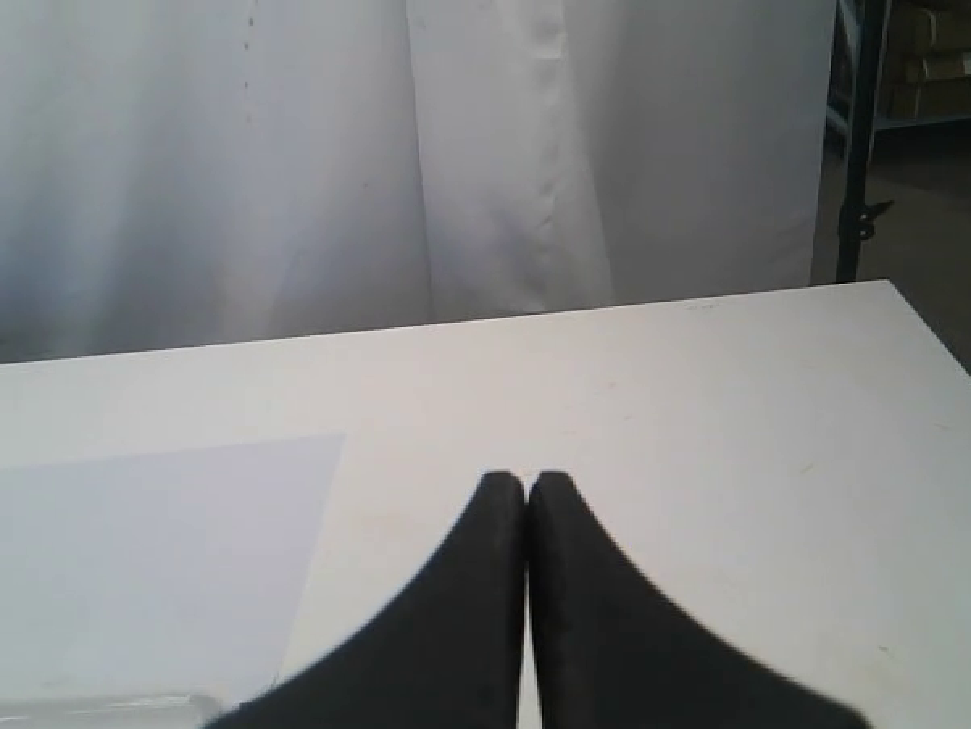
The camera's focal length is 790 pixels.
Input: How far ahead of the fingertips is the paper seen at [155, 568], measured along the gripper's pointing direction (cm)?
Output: 29 cm ahead.
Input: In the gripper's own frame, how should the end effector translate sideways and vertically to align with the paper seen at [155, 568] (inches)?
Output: The gripper should go 8 in left and 8 in down.
